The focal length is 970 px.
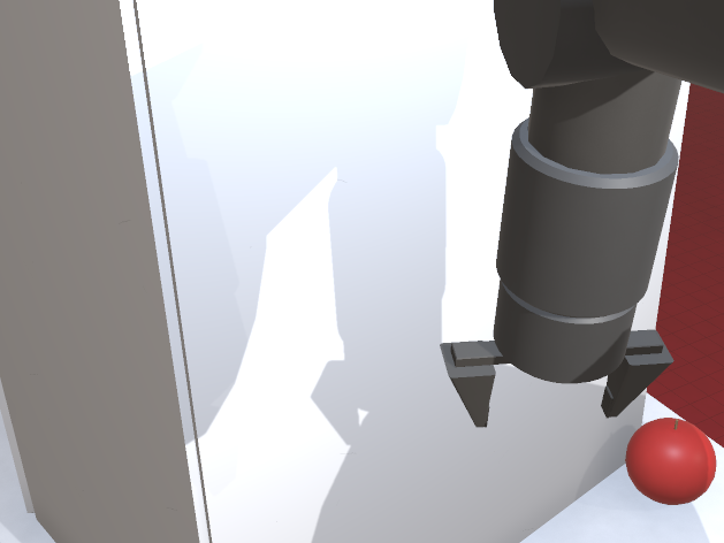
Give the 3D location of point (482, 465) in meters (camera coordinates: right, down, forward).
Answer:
(0.095, 0.153, 0.761)

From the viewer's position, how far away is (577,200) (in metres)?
0.394

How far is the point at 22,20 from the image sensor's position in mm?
519

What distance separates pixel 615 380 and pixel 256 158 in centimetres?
22.0

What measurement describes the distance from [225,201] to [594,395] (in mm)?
461

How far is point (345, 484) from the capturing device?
65.3 cm

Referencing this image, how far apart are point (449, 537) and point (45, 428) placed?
32.9cm

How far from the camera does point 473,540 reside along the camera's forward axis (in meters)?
0.793

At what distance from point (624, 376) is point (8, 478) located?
676 millimetres

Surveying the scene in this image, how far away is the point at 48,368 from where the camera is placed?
0.700m

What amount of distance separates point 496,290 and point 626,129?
12.45 inches

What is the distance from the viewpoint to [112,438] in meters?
0.645

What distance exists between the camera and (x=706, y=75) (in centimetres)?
28.0

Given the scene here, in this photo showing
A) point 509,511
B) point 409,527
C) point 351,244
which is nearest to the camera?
point 351,244

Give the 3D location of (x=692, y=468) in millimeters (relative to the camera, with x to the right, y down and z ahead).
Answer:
(290, 173, 842)

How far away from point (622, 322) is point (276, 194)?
195 mm

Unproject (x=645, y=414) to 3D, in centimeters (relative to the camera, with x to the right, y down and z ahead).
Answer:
(29.5, 14.9, 100.1)

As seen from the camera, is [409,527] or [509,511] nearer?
[409,527]

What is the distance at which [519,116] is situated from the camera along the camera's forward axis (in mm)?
636

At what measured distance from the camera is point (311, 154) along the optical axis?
528 millimetres

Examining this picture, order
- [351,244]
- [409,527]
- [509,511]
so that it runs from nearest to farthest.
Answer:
[351,244]
[409,527]
[509,511]
